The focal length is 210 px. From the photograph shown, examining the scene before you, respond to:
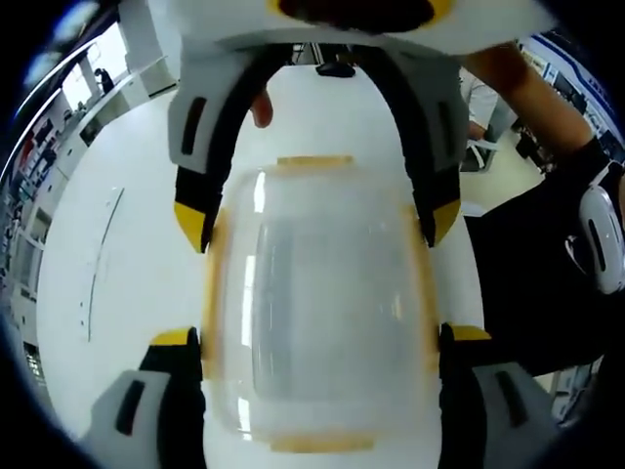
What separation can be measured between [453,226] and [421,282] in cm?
9.4

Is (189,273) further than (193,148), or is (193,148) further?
(189,273)

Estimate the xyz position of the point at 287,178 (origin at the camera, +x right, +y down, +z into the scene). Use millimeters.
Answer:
(-38, -68, 248)

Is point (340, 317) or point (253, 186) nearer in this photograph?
point (340, 317)

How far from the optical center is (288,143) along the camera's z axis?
0.911 feet

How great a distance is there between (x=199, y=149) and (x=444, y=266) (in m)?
0.24

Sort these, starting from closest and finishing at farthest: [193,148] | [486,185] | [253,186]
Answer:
[193,148] → [253,186] → [486,185]

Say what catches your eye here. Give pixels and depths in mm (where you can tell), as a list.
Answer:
- box (317, 314): 180 mm
- white table (107, 274)

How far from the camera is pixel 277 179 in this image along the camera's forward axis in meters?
0.25

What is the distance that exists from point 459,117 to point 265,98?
0.11 meters

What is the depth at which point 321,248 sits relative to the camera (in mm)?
208

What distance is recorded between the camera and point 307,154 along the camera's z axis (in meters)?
0.27

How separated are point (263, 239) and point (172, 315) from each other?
0.14 metres

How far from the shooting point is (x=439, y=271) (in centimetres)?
19.7

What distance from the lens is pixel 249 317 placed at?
0.581 feet

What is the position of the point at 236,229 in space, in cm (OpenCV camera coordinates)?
(-9.0, -0.5, 21.7)

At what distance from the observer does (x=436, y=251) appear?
20.7cm

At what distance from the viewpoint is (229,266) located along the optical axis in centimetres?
19.9
